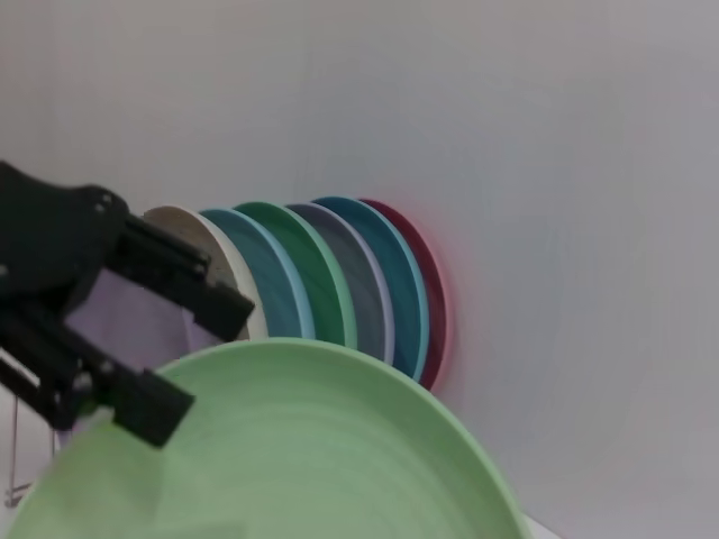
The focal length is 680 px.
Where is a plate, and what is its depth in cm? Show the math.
Position in the image: (393, 253)
Opposite edges: (350, 199), (425, 356)
Size in pixels = √((425 - 350)² + (356 - 199)²) = 174 px
True size ≈ 13.8 cm
Depth = focal length × true size / size in pixels = 680 × 13.8 / 174 = 53.9 cm
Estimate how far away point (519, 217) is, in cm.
49.7
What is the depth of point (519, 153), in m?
0.488
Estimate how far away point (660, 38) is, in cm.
41.6
